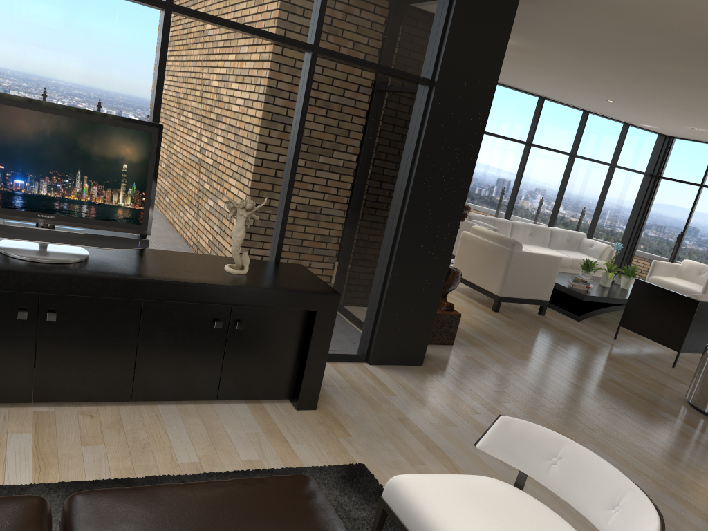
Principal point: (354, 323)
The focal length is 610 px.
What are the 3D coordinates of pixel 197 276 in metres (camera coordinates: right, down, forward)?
(-0.82, -0.25, 3.18)

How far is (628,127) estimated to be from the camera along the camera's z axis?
33.7 feet

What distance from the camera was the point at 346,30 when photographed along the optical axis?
3734 millimetres

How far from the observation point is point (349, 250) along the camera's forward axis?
169 inches

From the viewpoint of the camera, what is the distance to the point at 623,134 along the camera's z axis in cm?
1035

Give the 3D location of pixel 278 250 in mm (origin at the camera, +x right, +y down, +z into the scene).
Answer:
(-496, -481, 4000)

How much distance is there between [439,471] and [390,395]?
922 millimetres

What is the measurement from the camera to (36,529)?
1.62 meters

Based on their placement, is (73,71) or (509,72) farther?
(509,72)

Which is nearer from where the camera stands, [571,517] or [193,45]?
[571,517]

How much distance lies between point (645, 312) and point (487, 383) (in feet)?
9.93

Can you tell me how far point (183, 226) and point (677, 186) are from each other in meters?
9.97

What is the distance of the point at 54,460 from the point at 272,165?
6.98 feet

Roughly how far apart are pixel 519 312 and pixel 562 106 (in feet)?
13.5

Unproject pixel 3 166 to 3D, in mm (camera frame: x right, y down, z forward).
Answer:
(-1601, -721, 2790)

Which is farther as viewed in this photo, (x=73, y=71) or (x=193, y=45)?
(x=193, y=45)

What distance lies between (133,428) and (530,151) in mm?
8314

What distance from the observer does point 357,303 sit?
14.7ft

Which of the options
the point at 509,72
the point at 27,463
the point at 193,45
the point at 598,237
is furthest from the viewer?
the point at 598,237

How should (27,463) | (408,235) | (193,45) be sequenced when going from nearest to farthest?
1. (27,463)
2. (193,45)
3. (408,235)

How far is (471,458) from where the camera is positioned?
3.52 metres

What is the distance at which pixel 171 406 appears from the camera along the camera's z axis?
335cm

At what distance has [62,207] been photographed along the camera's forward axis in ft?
9.70
